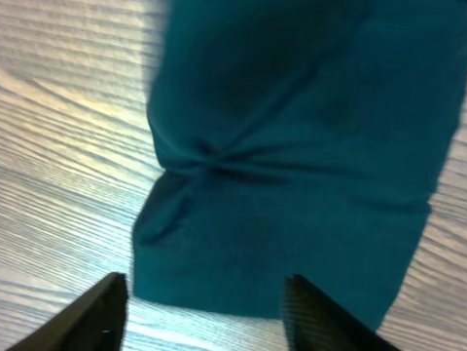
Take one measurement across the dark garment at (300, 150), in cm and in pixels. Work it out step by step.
Real size: about 18.4 cm
Edges: (152, 134), (441, 167)
Apparent size = sqrt((441 - 152)^2 + (167 - 134)^2) = 291 px
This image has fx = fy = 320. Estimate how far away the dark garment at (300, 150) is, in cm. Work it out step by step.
Depth = focal length * real size / apparent size = 320 * 18.4 / 291 = 20.2 cm
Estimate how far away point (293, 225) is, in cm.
21.6
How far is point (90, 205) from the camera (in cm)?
24.1
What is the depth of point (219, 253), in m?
0.23
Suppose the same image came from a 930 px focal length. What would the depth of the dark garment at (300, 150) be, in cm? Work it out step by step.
Depth = focal length * real size / apparent size = 930 * 18.4 / 291 = 58.8 cm
